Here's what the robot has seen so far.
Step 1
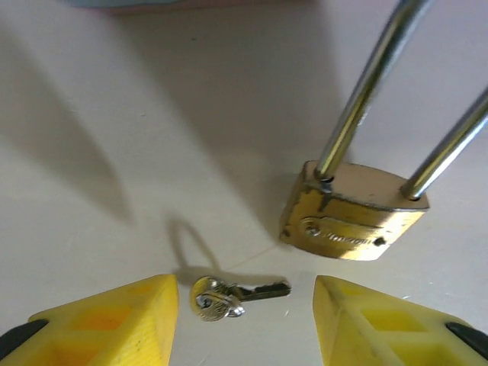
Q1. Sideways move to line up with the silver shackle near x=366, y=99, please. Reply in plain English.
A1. 0.8 in right to line up with the silver shackle near x=366, y=99.

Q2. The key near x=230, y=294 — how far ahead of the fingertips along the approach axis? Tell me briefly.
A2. About 0.2 in.

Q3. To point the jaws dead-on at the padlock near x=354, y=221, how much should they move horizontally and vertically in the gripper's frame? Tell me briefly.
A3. 1.0 in right and 1.3 in up, then it's aligned.

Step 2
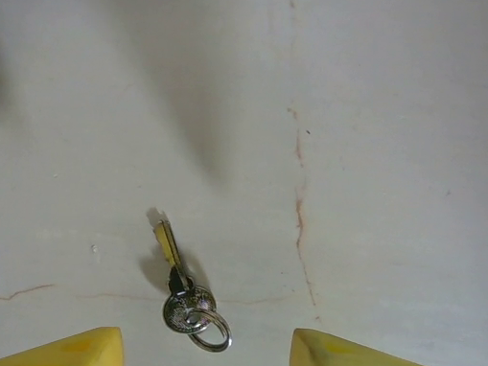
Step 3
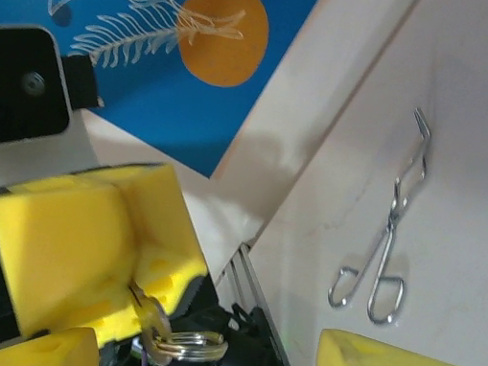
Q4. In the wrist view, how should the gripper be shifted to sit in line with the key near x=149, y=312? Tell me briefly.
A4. It needs 0.6 in left and 0.0 in up.

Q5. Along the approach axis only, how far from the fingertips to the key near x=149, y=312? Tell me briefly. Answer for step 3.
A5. Close to 0.4 in.

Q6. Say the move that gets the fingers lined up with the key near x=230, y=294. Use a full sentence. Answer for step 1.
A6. Move 0.2 in left and 0.3 in down to align with the key near x=230, y=294.

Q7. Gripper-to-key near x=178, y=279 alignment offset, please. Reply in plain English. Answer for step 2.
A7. Needs 0.3 in left and 0.3 in up to point at the key near x=178, y=279.

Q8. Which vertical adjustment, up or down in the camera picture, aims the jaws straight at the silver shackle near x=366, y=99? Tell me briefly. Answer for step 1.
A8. Up, in the camera frame.

